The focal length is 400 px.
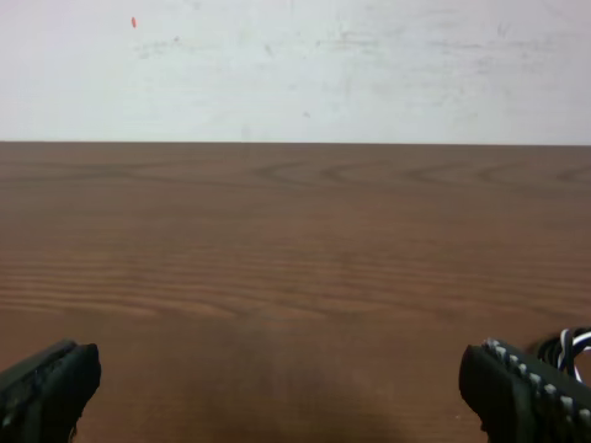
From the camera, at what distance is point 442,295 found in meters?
0.342

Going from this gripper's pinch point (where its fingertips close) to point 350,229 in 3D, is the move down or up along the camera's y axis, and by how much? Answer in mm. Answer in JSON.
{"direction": "up", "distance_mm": 25}

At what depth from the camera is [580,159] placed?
1.904 feet

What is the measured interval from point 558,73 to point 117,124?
635mm

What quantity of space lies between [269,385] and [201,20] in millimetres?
460

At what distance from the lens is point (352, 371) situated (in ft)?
0.914

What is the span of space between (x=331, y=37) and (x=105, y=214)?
363 millimetres

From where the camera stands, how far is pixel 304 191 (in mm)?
487

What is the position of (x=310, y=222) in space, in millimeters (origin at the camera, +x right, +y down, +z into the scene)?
(16, 1, 431)

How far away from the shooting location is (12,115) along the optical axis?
57.8 cm

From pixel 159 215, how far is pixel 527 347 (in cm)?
36.4

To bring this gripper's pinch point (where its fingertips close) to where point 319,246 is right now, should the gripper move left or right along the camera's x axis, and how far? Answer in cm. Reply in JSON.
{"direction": "right", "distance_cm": 2.7}

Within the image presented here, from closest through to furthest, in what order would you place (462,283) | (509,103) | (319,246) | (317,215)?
(462,283) → (319,246) → (317,215) → (509,103)

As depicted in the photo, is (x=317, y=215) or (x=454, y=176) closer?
(x=317, y=215)

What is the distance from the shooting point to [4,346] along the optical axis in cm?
28.6

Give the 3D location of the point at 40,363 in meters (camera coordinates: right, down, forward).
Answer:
(-0.051, 0.028, 0.077)

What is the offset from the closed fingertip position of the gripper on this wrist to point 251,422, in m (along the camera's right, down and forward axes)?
(-0.023, 0.091, 0.150)

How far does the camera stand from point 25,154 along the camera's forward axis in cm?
56.3

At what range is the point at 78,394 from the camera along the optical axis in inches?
3.66

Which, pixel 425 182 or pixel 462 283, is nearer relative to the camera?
pixel 462 283

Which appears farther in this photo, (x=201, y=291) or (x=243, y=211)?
(x=243, y=211)

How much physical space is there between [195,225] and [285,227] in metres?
0.095

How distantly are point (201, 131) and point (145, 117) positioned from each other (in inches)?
3.26

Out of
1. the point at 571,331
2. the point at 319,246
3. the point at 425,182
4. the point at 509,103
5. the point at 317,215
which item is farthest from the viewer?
the point at 509,103

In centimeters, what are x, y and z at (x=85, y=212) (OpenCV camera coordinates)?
(-23.5, -1.0, 43.9)

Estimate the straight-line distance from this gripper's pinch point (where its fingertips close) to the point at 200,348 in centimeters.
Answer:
21.4

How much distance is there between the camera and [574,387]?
0.071m
